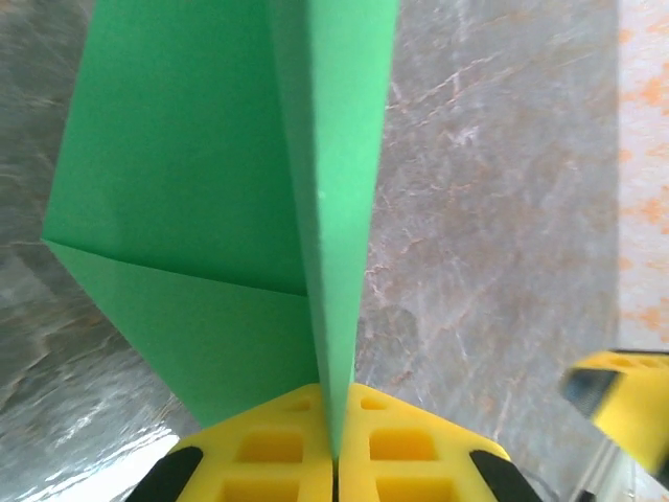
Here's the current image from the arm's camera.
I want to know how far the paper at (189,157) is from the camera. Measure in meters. 0.086 metres
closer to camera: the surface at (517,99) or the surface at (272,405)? the surface at (272,405)
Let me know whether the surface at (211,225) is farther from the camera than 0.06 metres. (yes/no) yes
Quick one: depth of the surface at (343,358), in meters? 0.061 metres
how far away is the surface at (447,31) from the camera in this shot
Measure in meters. 0.210 metres
